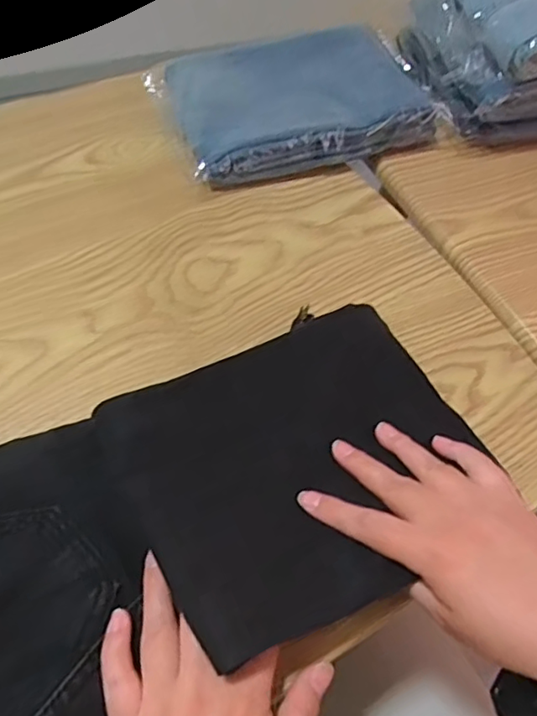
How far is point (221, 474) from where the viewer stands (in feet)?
1.05

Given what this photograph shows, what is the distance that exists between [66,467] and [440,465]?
0.22 metres

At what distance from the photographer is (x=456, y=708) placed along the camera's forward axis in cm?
44.3

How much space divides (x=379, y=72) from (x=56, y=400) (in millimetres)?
435

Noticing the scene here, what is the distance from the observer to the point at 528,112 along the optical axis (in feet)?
1.80

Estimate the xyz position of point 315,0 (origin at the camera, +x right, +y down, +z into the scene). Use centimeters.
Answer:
(18.4, -139.1, 218.8)

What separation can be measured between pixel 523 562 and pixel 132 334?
294 mm

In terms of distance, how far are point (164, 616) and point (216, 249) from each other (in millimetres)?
292

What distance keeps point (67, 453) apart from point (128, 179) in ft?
0.93

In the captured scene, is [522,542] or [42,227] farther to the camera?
[42,227]

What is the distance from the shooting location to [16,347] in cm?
41.0

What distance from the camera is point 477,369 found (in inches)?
16.73

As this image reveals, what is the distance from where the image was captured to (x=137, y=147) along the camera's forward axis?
21.59 inches

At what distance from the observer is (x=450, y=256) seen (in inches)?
19.61

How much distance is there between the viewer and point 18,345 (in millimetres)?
411

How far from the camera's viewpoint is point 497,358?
432 mm

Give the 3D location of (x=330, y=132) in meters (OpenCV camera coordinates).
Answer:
(0.057, -0.208, 0.519)

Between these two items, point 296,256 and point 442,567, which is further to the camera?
point 296,256

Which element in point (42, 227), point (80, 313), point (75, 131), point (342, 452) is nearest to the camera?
point (342, 452)

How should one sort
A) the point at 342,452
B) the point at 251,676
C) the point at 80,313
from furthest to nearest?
the point at 80,313 → the point at 342,452 → the point at 251,676

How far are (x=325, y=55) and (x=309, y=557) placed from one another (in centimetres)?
47.5

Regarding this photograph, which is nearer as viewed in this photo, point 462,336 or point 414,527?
point 414,527

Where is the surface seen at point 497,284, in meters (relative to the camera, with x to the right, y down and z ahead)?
(0.193, -0.062, 0.473)
